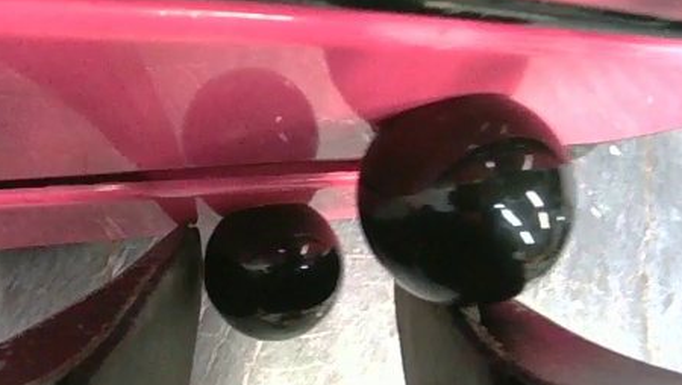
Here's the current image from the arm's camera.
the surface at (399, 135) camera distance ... 9.2 centimetres
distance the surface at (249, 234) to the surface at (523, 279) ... 5.7 centimetres
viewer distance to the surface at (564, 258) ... 24.7 centimetres
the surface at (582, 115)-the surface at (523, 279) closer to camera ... the surface at (523, 279)
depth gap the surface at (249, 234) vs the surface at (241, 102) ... 4.3 centimetres
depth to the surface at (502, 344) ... 8.3 centimetres
